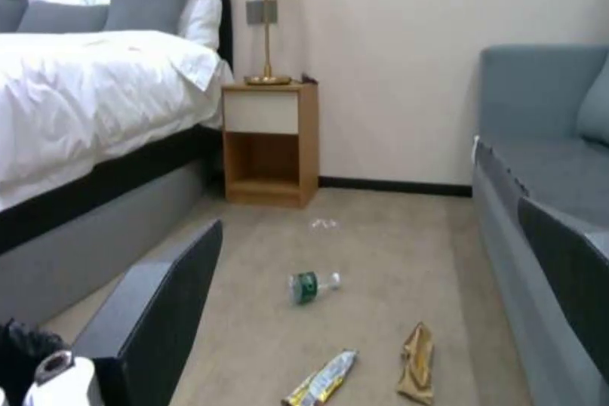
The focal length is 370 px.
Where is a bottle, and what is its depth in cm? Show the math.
Position in the image: (305, 286)
Endpoints: (289, 291), (340, 280)
Apparent size = sqrt((340 - 289)^2 + (291 - 280)^2) = 52 px
Real size: about 16.7 cm
Distance = focal length * real size / apparent size = 370 * 16.7 / 52 = 118.8 cm
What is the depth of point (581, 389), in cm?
49.7
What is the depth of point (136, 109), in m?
1.24
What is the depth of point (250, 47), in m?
2.01
